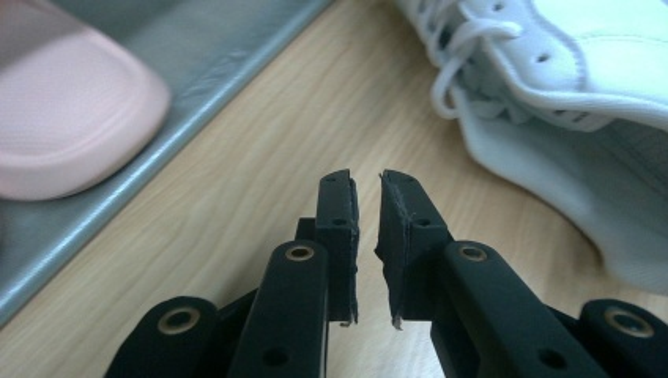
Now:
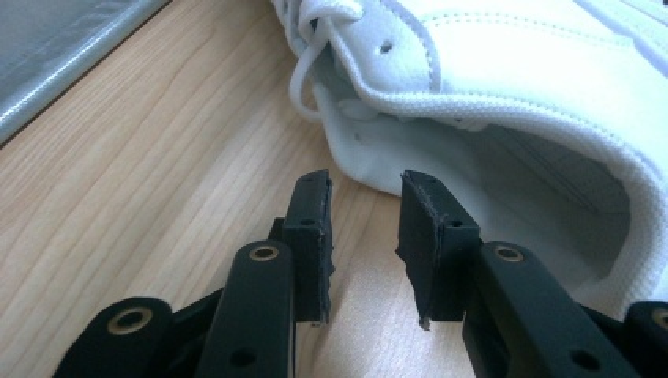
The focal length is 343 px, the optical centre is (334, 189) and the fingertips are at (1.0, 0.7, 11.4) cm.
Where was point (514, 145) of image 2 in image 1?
[617, 149]
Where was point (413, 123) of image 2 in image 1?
[525, 125]
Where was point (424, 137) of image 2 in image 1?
[534, 137]
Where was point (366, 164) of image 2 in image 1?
[492, 153]
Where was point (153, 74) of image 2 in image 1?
[308, 75]
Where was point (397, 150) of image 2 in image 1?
[513, 145]
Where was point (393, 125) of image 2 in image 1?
[507, 125]
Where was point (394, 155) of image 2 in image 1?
[512, 148]
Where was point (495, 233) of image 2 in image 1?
[598, 221]
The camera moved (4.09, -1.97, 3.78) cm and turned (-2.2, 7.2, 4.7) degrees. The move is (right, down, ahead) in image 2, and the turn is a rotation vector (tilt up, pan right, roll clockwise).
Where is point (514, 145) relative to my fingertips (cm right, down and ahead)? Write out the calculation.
Match in image 1: (617, 149)
Lens distortion: small
With the camera's turn undone = (617, 149) rotated by (2.2, -7.2, -4.7) degrees = (548, 120)
Disparity in x = 548 - 514 = 34 px
Pixels from centre = 548 - 334 = 214 px
Depth = (focal length × move right - pixels from centre × move ahead) / disparity = (343 × 4.09 - 214 × 3.78) / 34 = (1402.87 - 808.92) / 34 = 593.95 / 34 = 17.5 cm
Right of the camera = (x - centre x) × depth / focal length = (514 - 334) × 17.5 / 343 = 9.2 cm
Down from the camera = (y - centre y) × depth / focal length = (145 - 189) × 17.5 / 343 = -2.2 cm
From the fingertips = (right, down, depth) - fingertips = (9.2, -2.2, 17.5) - (1.0, 0.7, 11.4) = (8.2, -2.9, 6.1) cm
Between the fingers? no
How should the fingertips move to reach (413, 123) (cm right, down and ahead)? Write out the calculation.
Match in image 1: (525, 125)
Lens distortion: small
With the camera's turn undone = (525, 125) rotated by (2.2, -7.2, -4.7) degrees = (467, 102)
Disparity in x = 467 - 413 = 54 px
Pixels from centre = 467 - 334 = 133 px
Depth = (focal length × move right - pixels from centre × move ahead) / disparity = (343 × 4.09 - 133 × 3.78) / 54 = (1402.87 - 502.74) / 54 = 900.13 / 54 = 16.7 cm
Right of the camera = (x - centre x) × depth / focal length = (413 - 334) × 16.7 / 343 = 3.8 cm
Down from the camera = (y - centre y) × depth / focal length = (123 - 189) × 16.7 / 343 = -3.2 cm
From the fingertips = (right, down, depth) - fingertips = (3.8, -3.2, 16.7) - (1.0, 0.7, 11.4) = (2.8, -3.9, 5.3) cm
Between the fingers? no
